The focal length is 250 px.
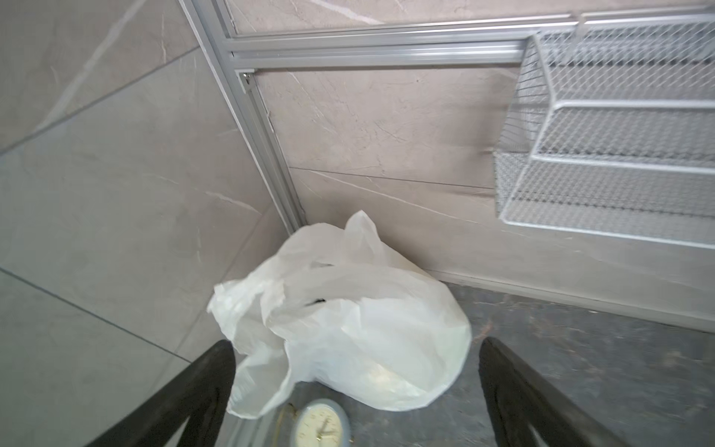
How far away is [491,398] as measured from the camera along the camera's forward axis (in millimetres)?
86

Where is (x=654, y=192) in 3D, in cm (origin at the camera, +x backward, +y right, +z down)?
(-31.9, 38.0, -2.4)

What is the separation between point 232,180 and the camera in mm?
383

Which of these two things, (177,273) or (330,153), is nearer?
(177,273)

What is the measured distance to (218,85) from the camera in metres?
0.343

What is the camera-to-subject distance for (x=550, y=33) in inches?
8.83

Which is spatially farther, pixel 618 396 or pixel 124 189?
pixel 618 396

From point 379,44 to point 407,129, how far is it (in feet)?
0.351

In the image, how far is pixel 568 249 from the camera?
0.419 m

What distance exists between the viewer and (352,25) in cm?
28.5

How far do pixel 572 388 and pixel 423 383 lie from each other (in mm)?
247

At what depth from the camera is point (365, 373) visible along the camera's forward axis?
1.203 feet

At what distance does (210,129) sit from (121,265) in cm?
18.1

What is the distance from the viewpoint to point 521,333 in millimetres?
448

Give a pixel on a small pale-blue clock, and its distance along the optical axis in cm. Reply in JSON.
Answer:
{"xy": [321, 425], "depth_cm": 36.0}

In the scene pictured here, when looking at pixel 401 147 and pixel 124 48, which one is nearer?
pixel 124 48

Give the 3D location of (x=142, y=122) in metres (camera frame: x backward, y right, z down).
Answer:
(-0.262, -0.226, -0.089)

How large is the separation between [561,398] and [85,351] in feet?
1.199
